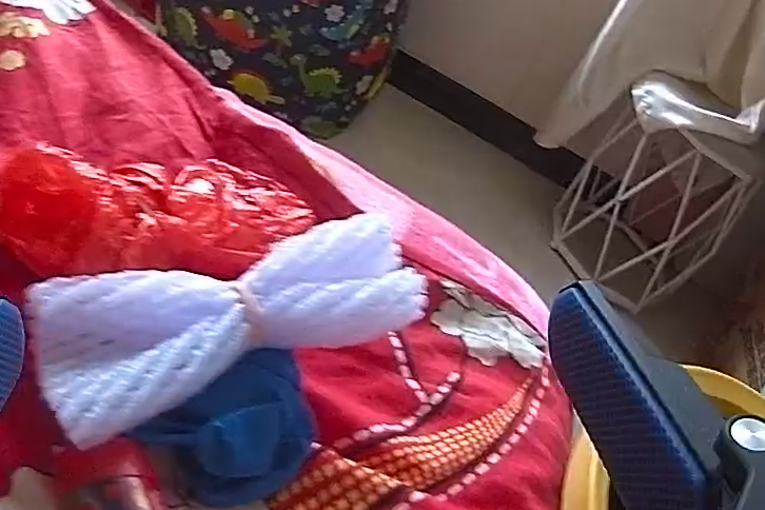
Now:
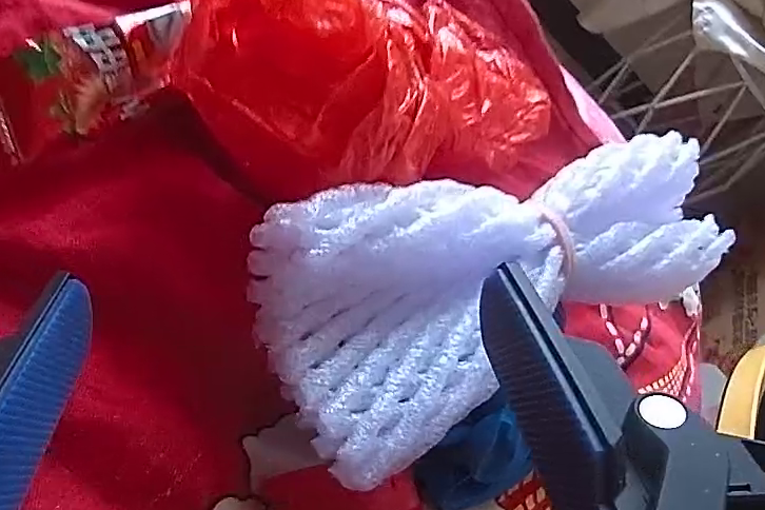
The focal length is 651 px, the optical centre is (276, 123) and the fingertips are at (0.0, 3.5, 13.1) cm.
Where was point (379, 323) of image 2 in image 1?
[101, 357]
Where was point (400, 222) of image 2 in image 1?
[103, 293]
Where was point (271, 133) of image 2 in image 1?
[33, 254]
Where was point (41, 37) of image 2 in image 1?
out of view
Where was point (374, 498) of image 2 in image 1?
[93, 458]
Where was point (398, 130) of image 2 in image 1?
[114, 243]
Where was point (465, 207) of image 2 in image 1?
[154, 282]
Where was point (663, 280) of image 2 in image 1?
[347, 322]
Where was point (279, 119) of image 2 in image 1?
[38, 246]
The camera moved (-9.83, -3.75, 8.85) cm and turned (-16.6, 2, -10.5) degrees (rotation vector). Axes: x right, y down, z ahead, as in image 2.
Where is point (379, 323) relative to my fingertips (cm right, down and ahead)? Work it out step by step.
In image 1: (101, 357)
Lens distortion: too large to triangulate
Depth ≈ 12.6 cm
Right of the camera ≈ 2.1 cm
Down from the camera ≈ 4.0 cm
Offset = (right, down, depth) - fingertips = (2.1, 4.0, 12.6) - (0.0, 3.5, 13.1) = (2.1, 0.5, -0.5) cm
Between the fingers? maybe
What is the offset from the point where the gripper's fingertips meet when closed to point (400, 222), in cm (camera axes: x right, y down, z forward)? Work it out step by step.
In image 1: (103, 293)
Lens distortion: small
Without the rotation = (103, 293) rotated by (16.6, -2, 10.5) degrees = (72, 67)
Parallax in x = 72 - 400 = -328 px
Pixels from centre = 72 - 276 = -204 px
Depth = (focal length * move right - pixels from centre * move ahead) / parallax = (651 * (-9.83) - (-204) * 8.85) / (-328) = (-6399.33 - (-1805.4)) / (-328) = -4593.93 / (-328) = 14.0 cm
Right of the camera = (x - centre x) * depth / focal length = (400 - 276) * 14.0 / 651 = 2.7 cm
Down from the camera = (y - centre y) * depth / focal length = (222 - 123) * 14.0 / 651 = 2.1 cm
Offset = (right, down, depth) - fingertips = (2.7, 2.1, 14.0) - (0.0, 3.5, 13.1) = (2.7, -1.4, 0.9) cm
Between the fingers? maybe
